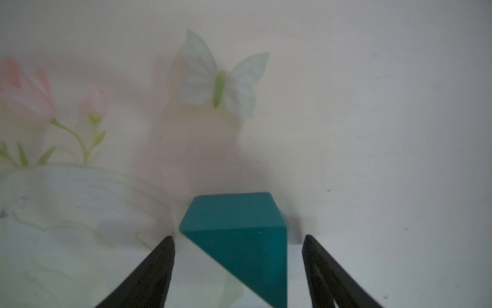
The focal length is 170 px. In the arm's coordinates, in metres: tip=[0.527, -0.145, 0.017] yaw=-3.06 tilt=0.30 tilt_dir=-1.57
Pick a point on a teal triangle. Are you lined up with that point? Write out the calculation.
Teal triangle: pixel (239, 229)
Spot straight below the gripper: (240, 246)
Offset right in the picture ≈ -0.001 m
Offset up in the picture ≈ 0.024 m
Picture right, in the arm's axes = (cos(yaw), sin(yaw)) = (cos(-3.06), sin(-3.06)) = (-0.997, -0.082)
Picture up, in the arm's axes = (-sin(yaw), cos(yaw)) = (0.082, -0.997)
Move = offset right · picture right + offset up · picture up = -0.001 · (-0.997, -0.082) + 0.024 · (0.082, -0.997) = (0.003, -0.024) m
Goal = tip + move = (0.527, -0.145) + (0.003, -0.024) = (0.530, -0.169) m
Distance to move = √(0.003² + (-0.024)²) = 0.024 m
Lined up (within 0.02 m)? 0.024 ≥ 0.02, so no
